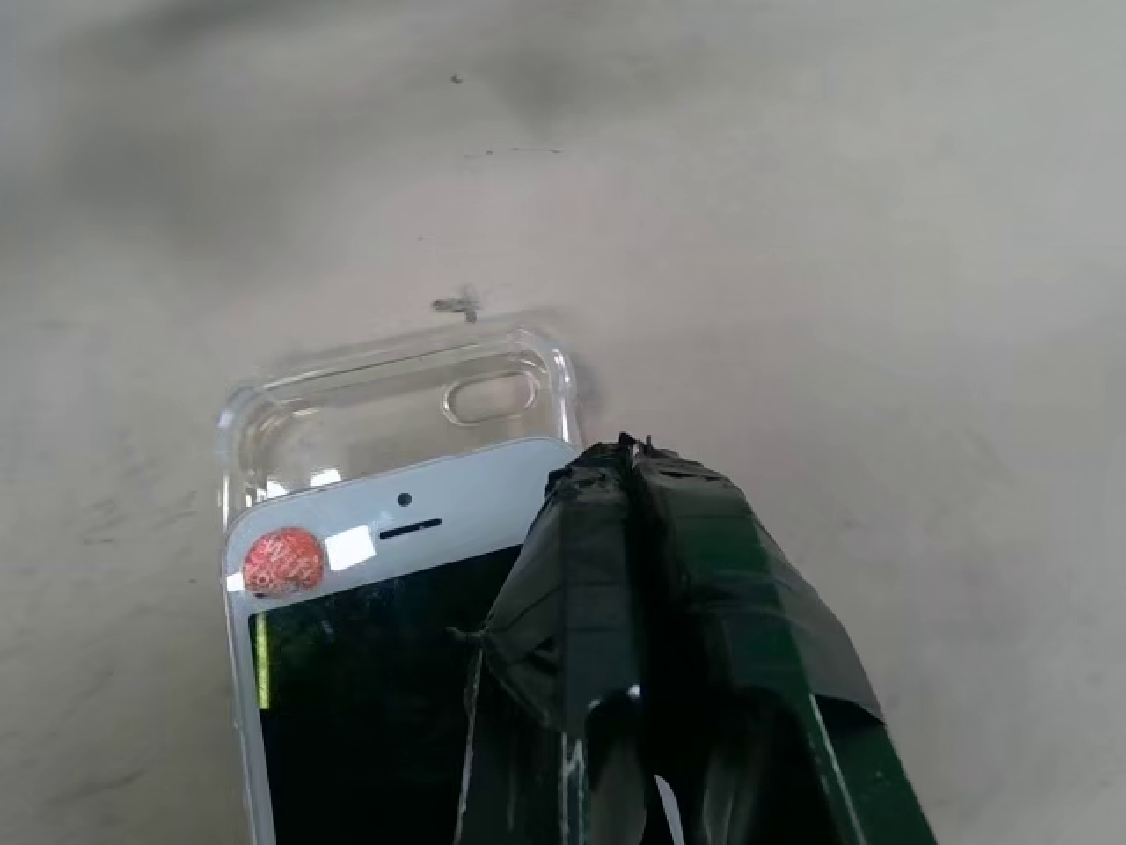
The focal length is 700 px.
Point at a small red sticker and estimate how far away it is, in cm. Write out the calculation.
Pixel: (280, 564)
Edges: (243, 561), (324, 561)
Span in pixels = 324 − 243 = 81 px
Real span ≈ 1.2 cm
Depth = focal length × real span ÷ span in pixels = 700 × 1.2 ÷ 81 = 10.4 cm
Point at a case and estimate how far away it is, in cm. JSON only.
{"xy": [400, 404], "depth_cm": 12.5}
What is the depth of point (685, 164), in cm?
14.3
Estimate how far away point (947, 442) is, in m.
0.125
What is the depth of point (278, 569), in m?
0.101
